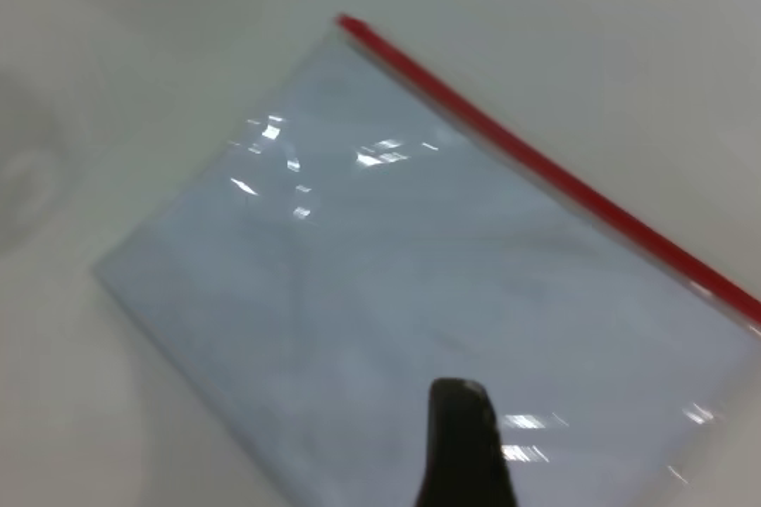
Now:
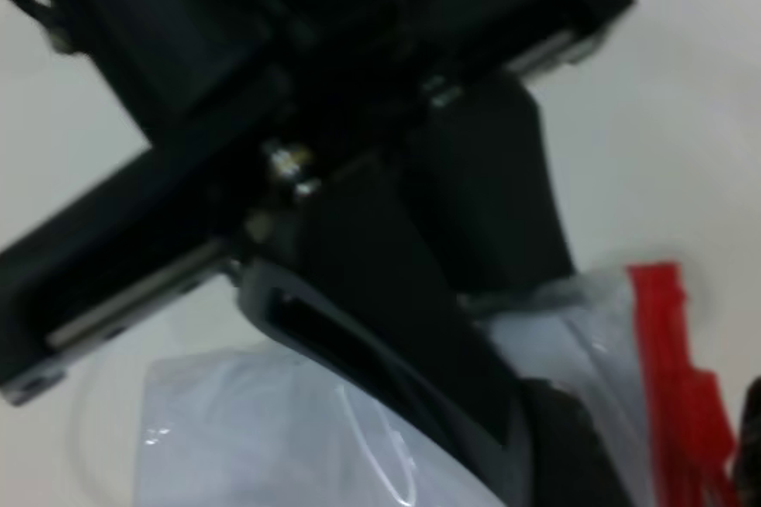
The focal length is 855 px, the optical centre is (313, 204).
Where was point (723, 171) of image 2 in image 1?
[503, 26]
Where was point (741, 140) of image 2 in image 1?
[509, 8]
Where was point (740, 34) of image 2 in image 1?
out of view
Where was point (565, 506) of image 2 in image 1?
on the gripper
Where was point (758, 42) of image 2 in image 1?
out of view
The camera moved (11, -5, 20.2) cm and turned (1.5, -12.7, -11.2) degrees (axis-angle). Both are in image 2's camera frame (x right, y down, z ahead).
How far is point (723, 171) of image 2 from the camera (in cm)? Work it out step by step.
Match in image 1: (503, 26)
Lens distortion: small
Without the rotation = (503, 26) rotated by (-1.5, 12.7, 11.2) degrees = (746, 98)
Disparity in y = 98 - 171 = -73 px
Pixels from centre = 98 - 204 = -106 px
Depth = (focal length * move down - pixels from centre * move ahead) / disparity = (855 * (-5) - (-106) * 20.2) / (-73) = (-4275 - (-2141.2)) / (-73) = -2133.8 / (-73) = 29.2 cm
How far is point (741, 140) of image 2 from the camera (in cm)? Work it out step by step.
Match in image 1: (509, 8)
Lens distortion: small
Without the rotation = (509, 8) rotated by (-1.5, 12.7, 11.2) degrees = (756, 80)
Disparity in y = 80 - 140 = -60 px
Pixels from centre = 80 - 204 = -124 px
Depth = (focal length * move down - pixels from centre * move ahead) / disparity = (855 * (-5) - (-124) * 20.2) / (-60) = (-4275 - (-2504.8)) / (-60) = -1770.2 / (-60) = 29.5 cm
